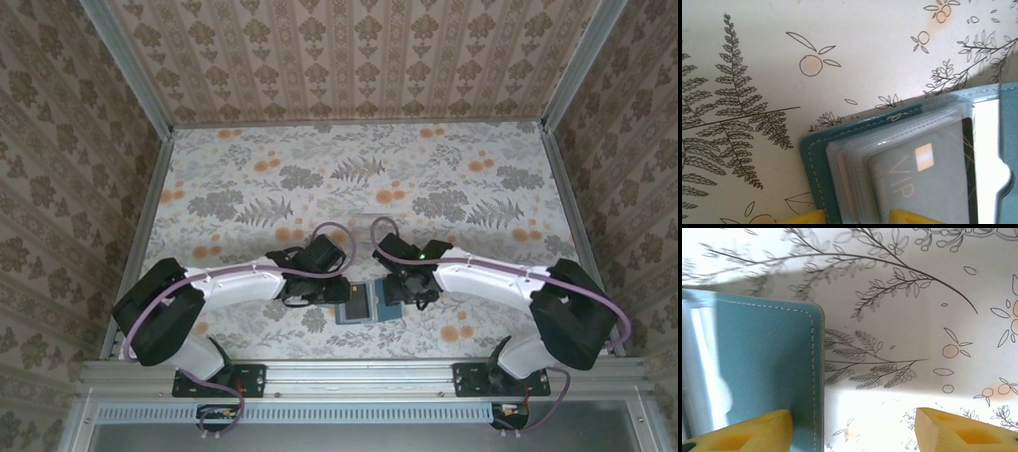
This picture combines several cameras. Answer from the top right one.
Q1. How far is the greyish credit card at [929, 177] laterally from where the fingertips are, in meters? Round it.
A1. right: 0.03

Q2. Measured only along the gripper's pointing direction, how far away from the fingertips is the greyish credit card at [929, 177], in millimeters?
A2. 15

